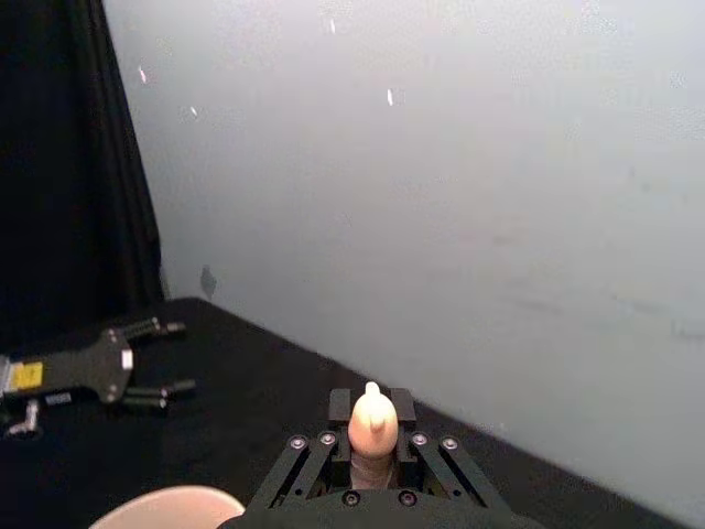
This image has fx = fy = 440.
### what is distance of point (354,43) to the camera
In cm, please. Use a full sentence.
From the viewpoint of this photo, point (354,43) is 48 cm away.

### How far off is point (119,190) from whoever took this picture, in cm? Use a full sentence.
From where the picture was taken, point (119,190) is about 94 cm away.

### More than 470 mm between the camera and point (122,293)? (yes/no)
Yes.

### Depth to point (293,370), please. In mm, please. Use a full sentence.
Measured from the camera, point (293,370) is 617 mm away.

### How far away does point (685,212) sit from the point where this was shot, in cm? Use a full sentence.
From where the picture was taken, point (685,212) is about 31 cm away.

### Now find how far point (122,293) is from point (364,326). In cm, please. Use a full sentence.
Between point (364,326) and point (122,293), the distance is 67 cm.

